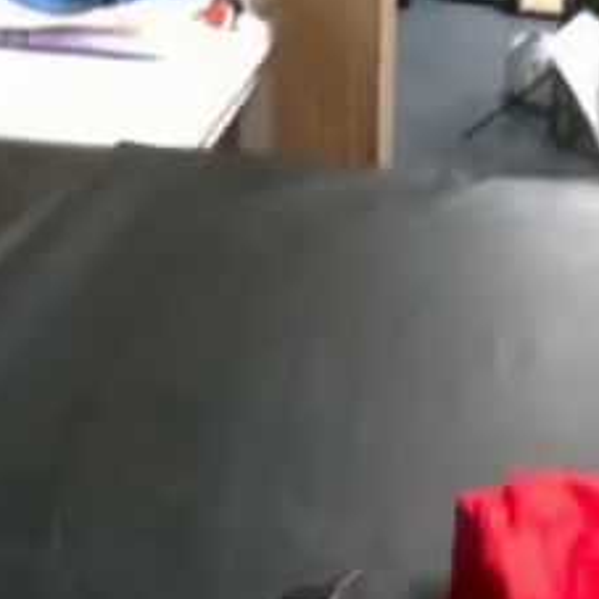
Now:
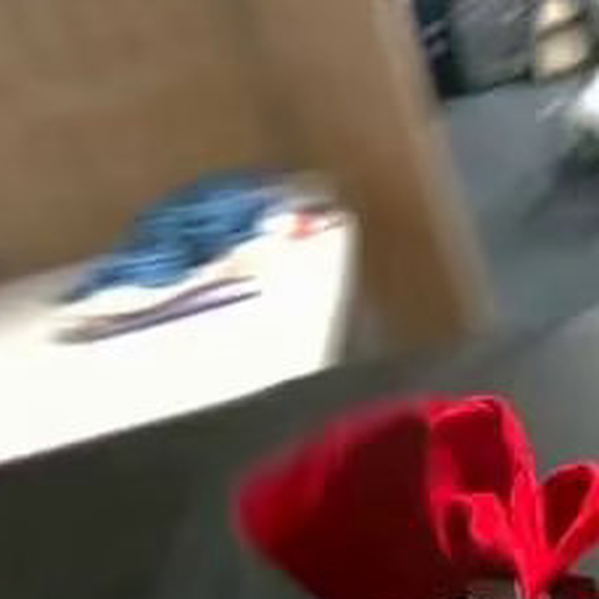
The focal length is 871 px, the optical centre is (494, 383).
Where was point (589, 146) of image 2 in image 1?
[544, 87]
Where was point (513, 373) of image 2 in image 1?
[396, 210]
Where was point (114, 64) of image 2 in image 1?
out of view
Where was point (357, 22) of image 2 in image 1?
out of view
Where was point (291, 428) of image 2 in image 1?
[133, 186]
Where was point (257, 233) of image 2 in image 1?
out of view
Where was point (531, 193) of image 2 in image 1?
[470, 114]
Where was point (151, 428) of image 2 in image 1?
out of view
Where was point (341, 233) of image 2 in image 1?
[263, 39]
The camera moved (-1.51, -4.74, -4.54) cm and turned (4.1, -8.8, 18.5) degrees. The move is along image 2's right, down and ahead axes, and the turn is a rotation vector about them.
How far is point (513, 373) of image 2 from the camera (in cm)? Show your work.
In image 1: (396, 210)
Lens distortion: small
With the camera's turn undone = (396, 210) rotated by (-4.1, 8.8, -18.5) degrees = (489, 292)
Parallax in y = 292 - 373 = -81 px
Pixels from centre = 292 - 383 = -91 px
Depth = (focal length * move down - pixels from centre * move ahead) / parallax = (871 * (-4.74) - (-91) * (-4.54)) / (-81) = (-4128.54 - 413.14) / (-81) = -4541.68 / (-81) = 56.1 cm
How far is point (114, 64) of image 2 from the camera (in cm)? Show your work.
In image 1: out of view, so can't triangulate
Depth by eye: about 123.2 cm
